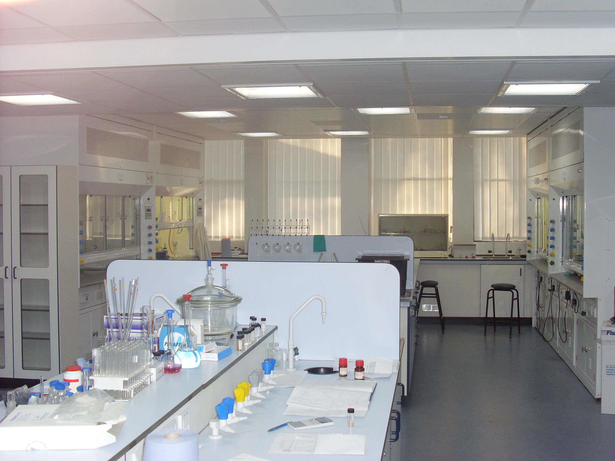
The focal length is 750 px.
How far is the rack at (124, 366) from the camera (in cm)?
237.0
